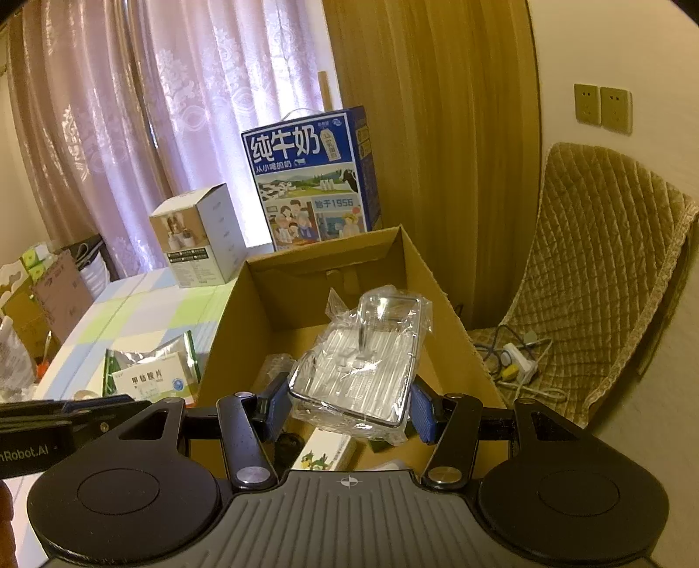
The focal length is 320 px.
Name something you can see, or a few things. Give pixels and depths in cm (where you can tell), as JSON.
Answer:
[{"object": "quilted chair", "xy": [603, 271], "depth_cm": 47.9}, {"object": "clear wrapped case", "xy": [363, 367]}, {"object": "open carton", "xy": [441, 315]}]

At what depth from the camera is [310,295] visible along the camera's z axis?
441mm

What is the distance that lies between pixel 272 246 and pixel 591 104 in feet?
2.561

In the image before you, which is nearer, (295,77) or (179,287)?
(179,287)

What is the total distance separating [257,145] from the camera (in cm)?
54.4

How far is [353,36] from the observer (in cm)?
50.5

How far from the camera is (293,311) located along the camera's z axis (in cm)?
45.4

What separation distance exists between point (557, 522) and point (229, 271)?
677 millimetres

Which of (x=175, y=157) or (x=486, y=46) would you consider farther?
(x=175, y=157)

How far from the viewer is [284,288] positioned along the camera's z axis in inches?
16.97

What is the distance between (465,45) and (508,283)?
0.672 m

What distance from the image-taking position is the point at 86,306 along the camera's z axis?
3.899 ft

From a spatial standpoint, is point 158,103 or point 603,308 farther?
point 158,103

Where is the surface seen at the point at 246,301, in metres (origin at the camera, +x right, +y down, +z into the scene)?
(-0.122, -0.001, 0.381)

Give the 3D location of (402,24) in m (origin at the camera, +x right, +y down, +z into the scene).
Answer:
(0.112, -0.580, 0.491)

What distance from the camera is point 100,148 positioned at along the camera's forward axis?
115.4cm

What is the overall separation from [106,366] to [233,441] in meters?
0.510

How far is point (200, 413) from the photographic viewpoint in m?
0.087
